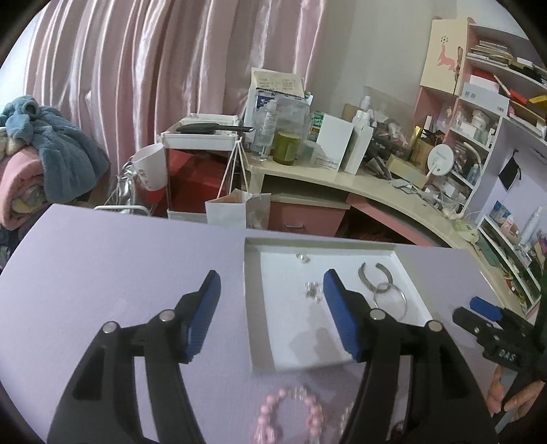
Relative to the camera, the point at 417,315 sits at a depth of 263 mm.
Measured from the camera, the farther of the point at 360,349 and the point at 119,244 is the point at 119,244.
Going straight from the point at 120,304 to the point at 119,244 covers 111 mm.
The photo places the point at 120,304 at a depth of 193 mm.
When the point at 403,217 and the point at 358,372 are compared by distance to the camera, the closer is the point at 358,372.
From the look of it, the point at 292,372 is 183 mm from the camera.
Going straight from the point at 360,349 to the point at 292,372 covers 167 mm.
